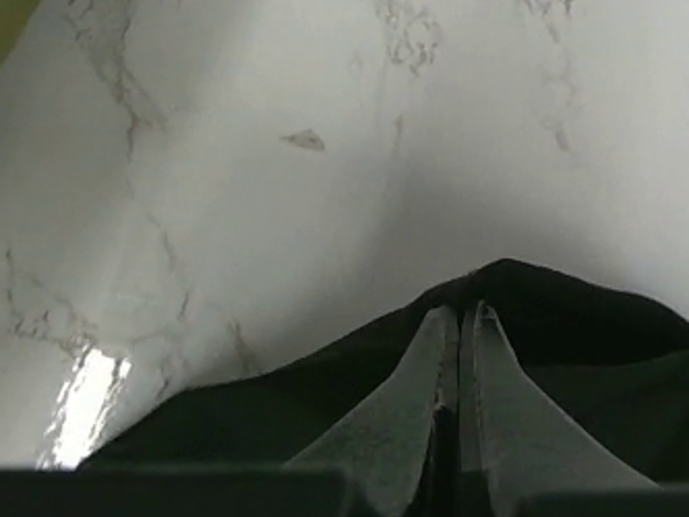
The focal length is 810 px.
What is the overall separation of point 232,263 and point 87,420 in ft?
0.179

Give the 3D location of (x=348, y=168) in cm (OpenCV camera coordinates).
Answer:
(0.2, -2.6, 23.2)

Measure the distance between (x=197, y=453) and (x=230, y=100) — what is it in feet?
0.313

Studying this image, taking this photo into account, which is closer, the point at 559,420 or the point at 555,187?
the point at 559,420

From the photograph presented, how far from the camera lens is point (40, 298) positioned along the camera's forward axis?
8.83 inches

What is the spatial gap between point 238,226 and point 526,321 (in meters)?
0.089

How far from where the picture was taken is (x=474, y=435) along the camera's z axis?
88 mm

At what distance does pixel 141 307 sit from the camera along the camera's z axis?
0.226m

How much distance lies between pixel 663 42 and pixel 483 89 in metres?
0.062

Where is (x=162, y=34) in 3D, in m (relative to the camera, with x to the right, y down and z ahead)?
(-0.049, -0.062, 0.229)

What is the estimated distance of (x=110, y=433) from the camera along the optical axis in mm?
225

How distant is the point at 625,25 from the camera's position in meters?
0.241

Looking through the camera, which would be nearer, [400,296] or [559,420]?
[559,420]

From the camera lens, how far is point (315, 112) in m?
0.232

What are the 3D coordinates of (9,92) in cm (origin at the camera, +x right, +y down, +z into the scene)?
(-8.7, -4.4, 22.5)

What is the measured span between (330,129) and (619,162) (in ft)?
0.290

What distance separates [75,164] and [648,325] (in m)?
0.171

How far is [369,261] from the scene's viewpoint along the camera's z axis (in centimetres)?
23.2

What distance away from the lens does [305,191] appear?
231 millimetres

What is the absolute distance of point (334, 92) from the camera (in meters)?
0.233

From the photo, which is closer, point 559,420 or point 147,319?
point 559,420
